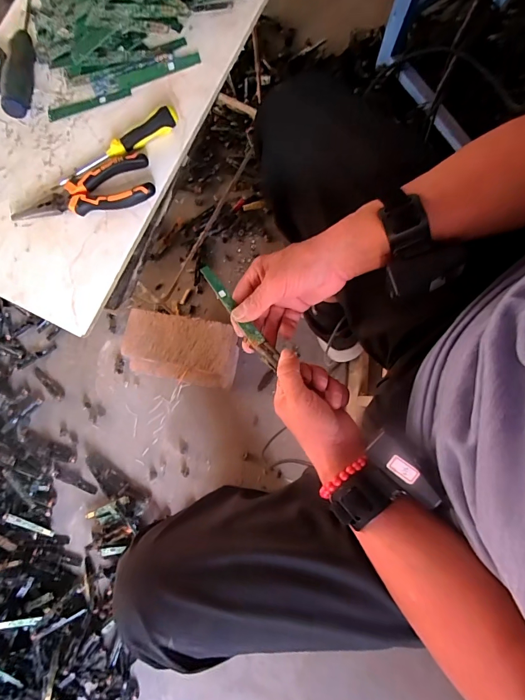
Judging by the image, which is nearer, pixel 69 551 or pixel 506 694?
pixel 506 694

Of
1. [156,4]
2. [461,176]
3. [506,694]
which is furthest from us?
[156,4]

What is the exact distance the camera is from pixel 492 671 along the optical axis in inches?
9.98

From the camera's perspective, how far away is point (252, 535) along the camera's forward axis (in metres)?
0.341

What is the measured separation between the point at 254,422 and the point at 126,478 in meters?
0.295

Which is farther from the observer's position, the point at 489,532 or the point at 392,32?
the point at 392,32

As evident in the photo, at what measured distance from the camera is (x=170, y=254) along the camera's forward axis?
86.0 centimetres

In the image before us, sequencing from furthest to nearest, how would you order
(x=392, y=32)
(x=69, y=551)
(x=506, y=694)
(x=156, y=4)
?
(x=69, y=551), (x=392, y=32), (x=156, y=4), (x=506, y=694)

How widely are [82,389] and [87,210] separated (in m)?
0.520

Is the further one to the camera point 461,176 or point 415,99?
point 415,99

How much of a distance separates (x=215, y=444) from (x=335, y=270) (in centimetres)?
53.0

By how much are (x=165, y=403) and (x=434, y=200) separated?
643 millimetres

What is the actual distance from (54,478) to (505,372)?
0.833 meters

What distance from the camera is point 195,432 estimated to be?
31.33 inches

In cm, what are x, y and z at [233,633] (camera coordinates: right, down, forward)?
(-2.5, 23.8, 31.1)

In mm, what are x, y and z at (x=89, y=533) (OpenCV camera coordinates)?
(-356, 376, 753)

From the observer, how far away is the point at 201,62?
0.432m

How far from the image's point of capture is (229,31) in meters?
0.431

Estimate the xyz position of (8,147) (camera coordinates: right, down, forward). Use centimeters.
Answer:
(-29.2, -23.2, 42.7)

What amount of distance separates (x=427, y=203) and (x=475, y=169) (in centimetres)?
4.1

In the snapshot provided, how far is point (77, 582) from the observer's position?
742mm

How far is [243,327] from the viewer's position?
0.397 m

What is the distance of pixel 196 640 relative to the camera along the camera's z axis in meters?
0.309
